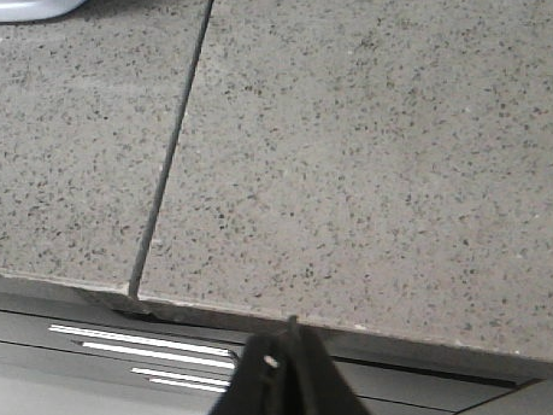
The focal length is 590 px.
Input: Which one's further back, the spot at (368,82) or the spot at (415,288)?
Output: The spot at (368,82).
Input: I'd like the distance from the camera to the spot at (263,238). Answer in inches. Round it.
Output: 10 in.
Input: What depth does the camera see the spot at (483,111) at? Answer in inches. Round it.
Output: 11 in.
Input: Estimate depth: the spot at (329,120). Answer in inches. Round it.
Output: 11 in.
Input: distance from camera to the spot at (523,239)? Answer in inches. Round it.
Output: 10 in.
